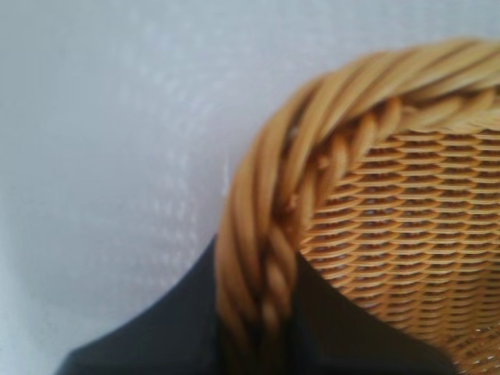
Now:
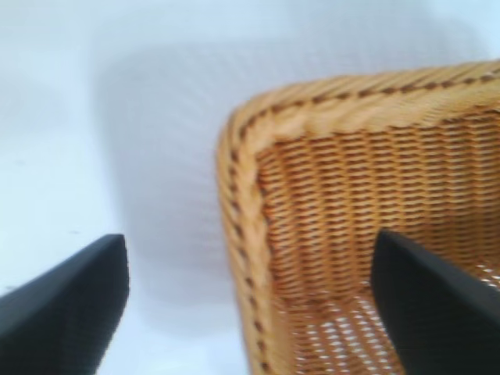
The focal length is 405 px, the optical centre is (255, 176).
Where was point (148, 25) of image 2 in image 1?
out of view
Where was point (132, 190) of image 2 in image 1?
[39, 188]
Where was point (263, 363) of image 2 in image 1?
out of view
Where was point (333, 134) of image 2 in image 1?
[398, 131]
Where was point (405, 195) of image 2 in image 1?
[473, 231]
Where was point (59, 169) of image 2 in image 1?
out of view
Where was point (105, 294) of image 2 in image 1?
on the gripper
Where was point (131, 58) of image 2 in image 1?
out of view
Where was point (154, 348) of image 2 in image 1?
out of view
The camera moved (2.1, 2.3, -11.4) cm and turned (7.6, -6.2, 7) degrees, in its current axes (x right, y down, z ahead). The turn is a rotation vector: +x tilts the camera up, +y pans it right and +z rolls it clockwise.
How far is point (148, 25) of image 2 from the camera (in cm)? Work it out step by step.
In image 1: out of view, so can't triangulate
Depth: about 25.2 cm
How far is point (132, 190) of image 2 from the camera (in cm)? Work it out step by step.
In image 1: (39, 188)
Lens distortion: small
With the camera's turn undone = (39, 188) rotated by (-7.6, 6.2, -7) degrees = (95, 263)
Disparity in y = 263 - 190 = 73 px
Pixels from centre = 263 - 176 = 87 px
Depth = (focal length * move down - pixels from centre * move ahead) / disparity = (405 * 2.3 - 87 * (-11.4)) / 73 = (931.5 - (-991.8)) / 73 = 1923.3 / 73 = 26.3 cm
